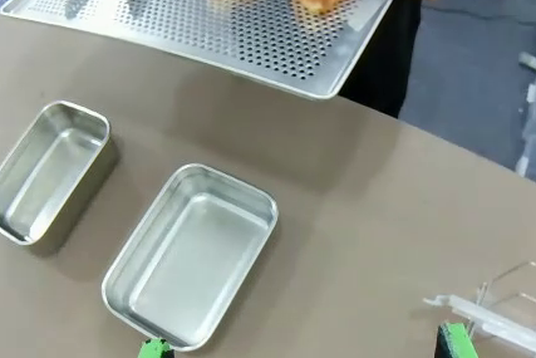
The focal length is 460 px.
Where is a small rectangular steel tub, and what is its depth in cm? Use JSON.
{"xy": [176, 276], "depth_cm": 49.5}
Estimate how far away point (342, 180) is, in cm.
53.8
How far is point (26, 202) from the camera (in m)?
0.531
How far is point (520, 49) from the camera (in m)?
1.771
